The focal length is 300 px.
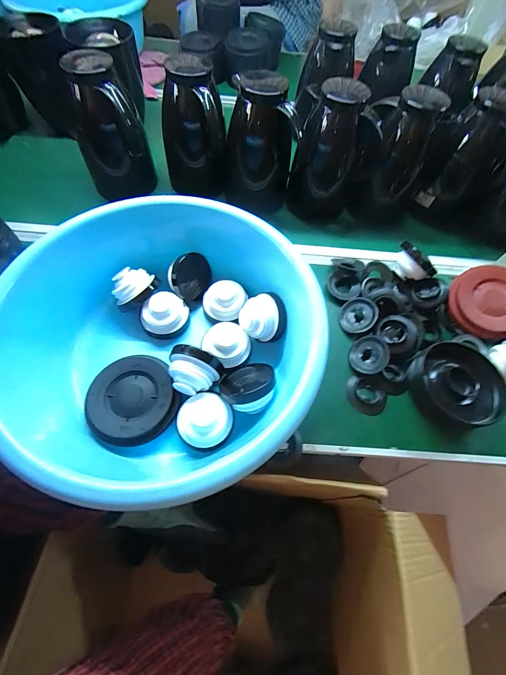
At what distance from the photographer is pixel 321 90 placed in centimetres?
44.4

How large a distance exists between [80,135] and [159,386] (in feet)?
1.565

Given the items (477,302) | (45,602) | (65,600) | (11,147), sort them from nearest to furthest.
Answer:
(45,602) < (65,600) < (477,302) < (11,147)

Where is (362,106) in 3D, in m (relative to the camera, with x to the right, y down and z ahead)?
(0.169, -0.357, 0.443)

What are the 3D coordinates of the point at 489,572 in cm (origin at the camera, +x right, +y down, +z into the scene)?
(50.0, 49.3, 66.4)

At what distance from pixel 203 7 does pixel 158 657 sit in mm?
1040

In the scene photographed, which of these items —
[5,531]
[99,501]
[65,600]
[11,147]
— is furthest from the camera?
[11,147]

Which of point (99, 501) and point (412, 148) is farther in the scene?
point (412, 148)

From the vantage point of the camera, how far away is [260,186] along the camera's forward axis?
2.044 ft

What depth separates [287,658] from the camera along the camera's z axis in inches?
23.89

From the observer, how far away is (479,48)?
50.1 centimetres

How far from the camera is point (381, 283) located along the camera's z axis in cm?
52.9

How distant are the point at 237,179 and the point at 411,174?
34.1 cm

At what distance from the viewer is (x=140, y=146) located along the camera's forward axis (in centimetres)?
49.3

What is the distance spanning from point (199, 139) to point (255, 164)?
11.7cm

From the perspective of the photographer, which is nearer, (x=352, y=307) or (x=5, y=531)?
(x=5, y=531)

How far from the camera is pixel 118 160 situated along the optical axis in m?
0.530

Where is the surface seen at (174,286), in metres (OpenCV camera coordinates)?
(-0.124, -0.083, 0.472)

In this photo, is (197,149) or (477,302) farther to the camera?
(197,149)

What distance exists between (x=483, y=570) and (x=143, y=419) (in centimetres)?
79.1

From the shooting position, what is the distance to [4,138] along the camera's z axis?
1.817 ft

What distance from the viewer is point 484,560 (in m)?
0.678

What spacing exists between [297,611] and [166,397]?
1.833 ft
